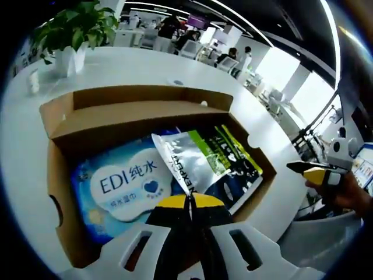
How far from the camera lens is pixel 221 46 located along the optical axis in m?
3.09

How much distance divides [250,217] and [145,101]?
13.75 inches

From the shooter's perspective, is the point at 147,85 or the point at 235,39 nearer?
the point at 147,85

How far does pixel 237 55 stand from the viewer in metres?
2.68

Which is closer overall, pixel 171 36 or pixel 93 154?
pixel 93 154

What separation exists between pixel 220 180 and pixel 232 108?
41.3cm

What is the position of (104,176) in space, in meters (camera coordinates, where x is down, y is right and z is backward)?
(0.043, -0.101, -0.115)

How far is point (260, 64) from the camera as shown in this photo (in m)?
4.18

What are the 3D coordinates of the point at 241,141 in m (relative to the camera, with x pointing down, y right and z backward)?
(0.005, 0.097, -0.219)

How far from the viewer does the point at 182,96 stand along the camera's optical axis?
1.066ft

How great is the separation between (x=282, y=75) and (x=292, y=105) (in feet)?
4.55

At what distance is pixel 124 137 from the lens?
5.46 inches

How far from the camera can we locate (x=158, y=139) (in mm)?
148

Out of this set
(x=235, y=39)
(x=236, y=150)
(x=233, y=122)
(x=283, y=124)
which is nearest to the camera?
(x=236, y=150)

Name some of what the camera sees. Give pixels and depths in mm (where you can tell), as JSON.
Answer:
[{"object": "blue EDI wipes pack", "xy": [125, 181], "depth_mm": 119}, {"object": "potted plant", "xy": [72, 35]}, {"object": "small white cup", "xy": [32, 81]}, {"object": "open cardboard shoe box", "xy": [134, 119], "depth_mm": 133}]

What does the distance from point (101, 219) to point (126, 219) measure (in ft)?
0.11

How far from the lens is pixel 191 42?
198.0 centimetres

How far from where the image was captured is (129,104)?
22.4cm
